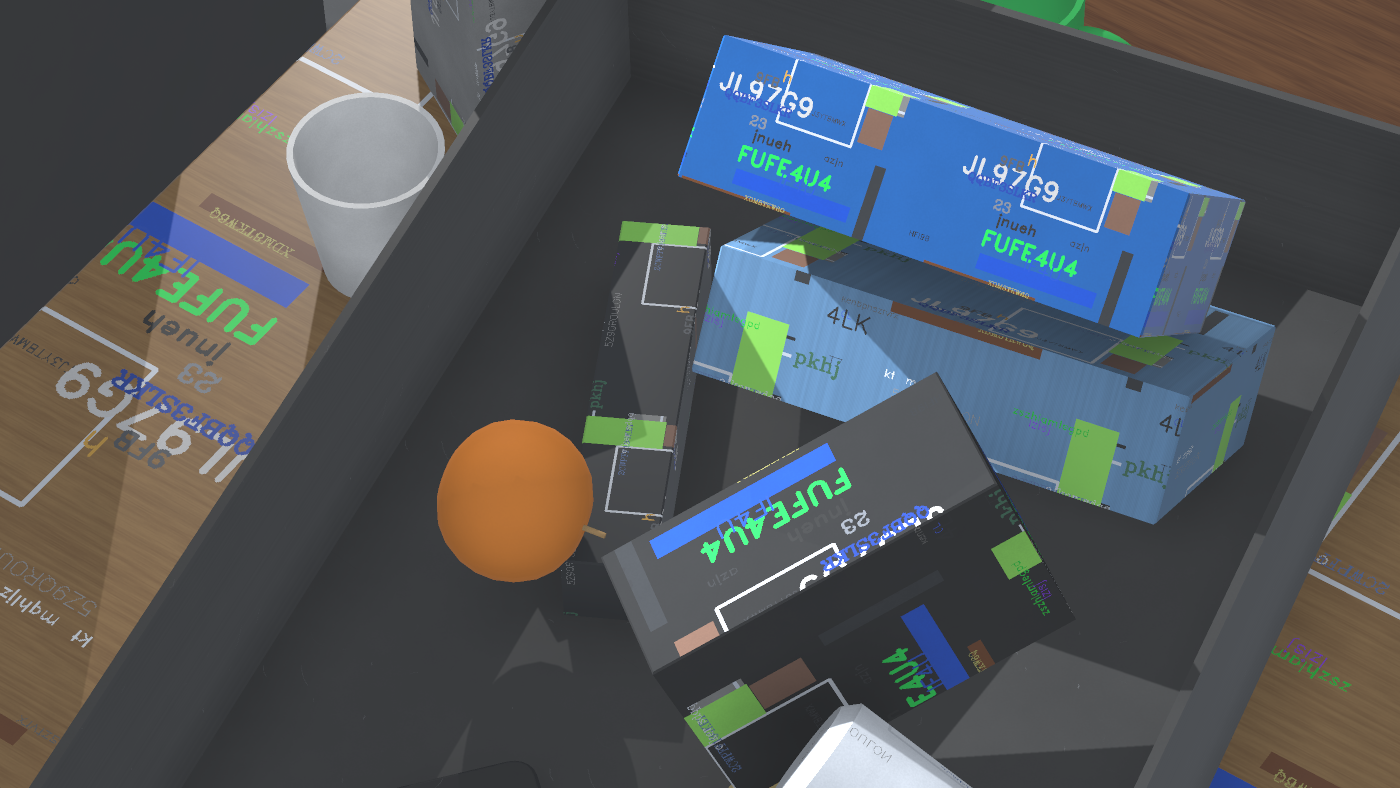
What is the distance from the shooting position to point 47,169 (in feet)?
8.101

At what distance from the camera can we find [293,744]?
1974 millimetres

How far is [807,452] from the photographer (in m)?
1.871

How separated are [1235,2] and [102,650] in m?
0.847

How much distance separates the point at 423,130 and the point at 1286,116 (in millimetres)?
389

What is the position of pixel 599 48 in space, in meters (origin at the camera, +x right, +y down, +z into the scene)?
(-0.047, -0.161, 2.167)

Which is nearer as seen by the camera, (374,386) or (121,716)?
(121,716)

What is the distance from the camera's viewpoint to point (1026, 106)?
6.951 feet

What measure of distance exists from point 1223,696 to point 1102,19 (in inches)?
31.51

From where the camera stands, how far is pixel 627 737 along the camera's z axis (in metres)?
1.973

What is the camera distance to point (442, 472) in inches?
81.43

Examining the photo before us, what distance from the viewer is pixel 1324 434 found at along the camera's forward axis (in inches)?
76.74

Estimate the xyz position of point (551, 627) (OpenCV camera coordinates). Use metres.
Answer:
(-0.064, 0.101, 2.012)

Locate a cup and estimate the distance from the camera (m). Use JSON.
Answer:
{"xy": [360, 176], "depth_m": 2.147}

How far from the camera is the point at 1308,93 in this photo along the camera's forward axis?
2.578 m

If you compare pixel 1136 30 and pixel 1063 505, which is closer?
pixel 1063 505

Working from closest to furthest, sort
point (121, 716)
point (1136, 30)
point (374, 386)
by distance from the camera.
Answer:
point (121, 716) → point (374, 386) → point (1136, 30)

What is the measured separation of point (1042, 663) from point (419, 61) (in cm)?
45.4
